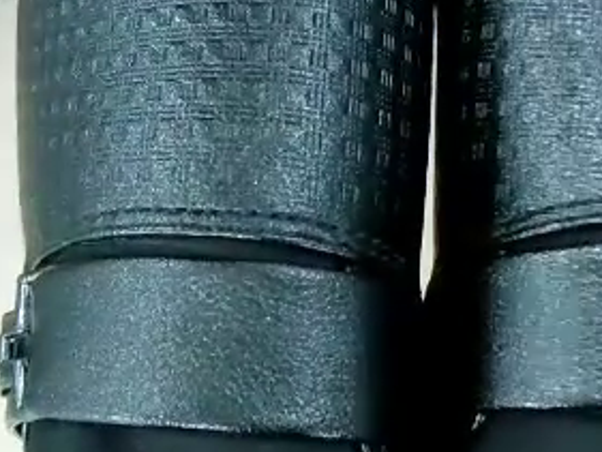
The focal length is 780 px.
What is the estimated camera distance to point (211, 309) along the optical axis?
93 mm

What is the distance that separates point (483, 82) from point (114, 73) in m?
0.051

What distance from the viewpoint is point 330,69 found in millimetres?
100

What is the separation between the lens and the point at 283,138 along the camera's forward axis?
0.097m

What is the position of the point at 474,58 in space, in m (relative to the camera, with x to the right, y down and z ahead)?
(0.024, -0.024, 0.107)

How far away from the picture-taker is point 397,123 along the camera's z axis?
0.105 metres

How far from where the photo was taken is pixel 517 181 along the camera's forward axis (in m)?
0.099

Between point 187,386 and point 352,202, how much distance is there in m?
0.031

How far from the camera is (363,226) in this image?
0.328 ft

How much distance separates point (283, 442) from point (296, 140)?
0.037 meters

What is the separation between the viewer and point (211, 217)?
0.096m

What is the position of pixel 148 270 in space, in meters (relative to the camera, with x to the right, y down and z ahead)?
(-0.019, 0.006, 0.096)

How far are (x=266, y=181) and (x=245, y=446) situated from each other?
3.3cm

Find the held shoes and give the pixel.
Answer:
(423,103)

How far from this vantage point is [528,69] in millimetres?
100
